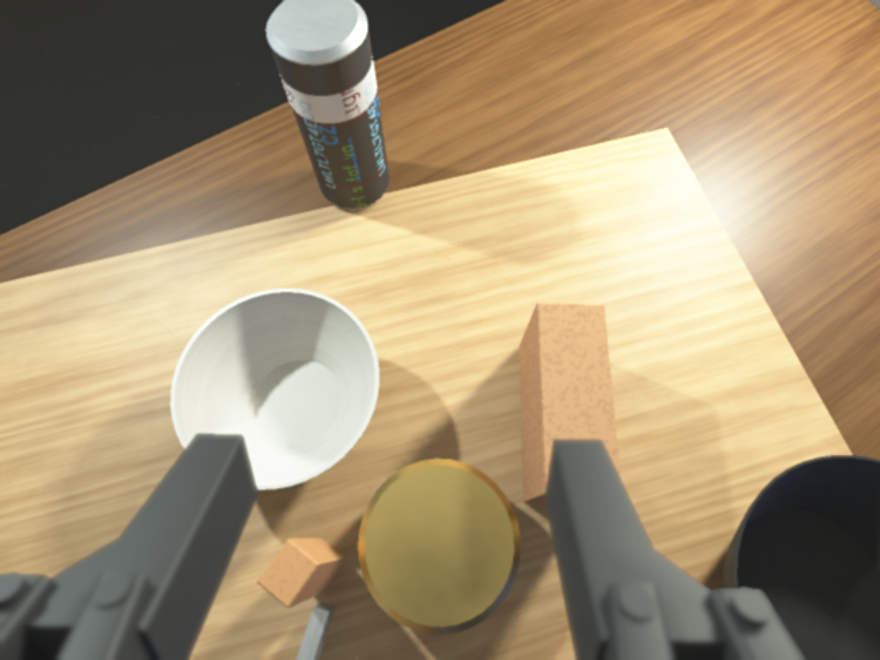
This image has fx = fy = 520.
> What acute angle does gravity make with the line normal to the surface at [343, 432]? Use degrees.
about 51 deg
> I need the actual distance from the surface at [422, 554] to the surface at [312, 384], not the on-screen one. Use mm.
about 125 mm
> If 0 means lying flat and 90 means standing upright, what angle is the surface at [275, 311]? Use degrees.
about 65 deg
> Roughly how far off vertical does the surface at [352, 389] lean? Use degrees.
about 41 deg
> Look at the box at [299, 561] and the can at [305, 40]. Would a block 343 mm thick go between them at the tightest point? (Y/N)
N
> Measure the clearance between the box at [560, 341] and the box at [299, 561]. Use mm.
about 107 mm
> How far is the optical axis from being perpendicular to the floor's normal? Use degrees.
about 68 deg
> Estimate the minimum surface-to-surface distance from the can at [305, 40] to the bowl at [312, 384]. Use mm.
about 90 mm
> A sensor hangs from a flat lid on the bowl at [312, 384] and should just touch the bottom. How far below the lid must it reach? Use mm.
about 45 mm
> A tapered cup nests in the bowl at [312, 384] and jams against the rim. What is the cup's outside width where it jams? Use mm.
about 109 mm
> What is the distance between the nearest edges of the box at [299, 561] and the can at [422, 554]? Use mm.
about 12 mm
